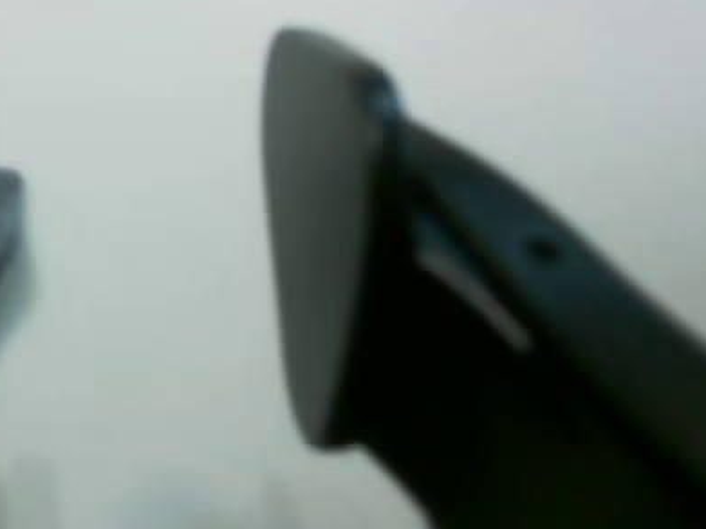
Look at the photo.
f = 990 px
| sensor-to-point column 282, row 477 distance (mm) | 193 |
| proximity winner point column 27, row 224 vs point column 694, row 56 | point column 27, row 224 |
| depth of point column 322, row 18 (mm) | 204 |
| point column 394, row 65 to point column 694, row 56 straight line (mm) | 63 |
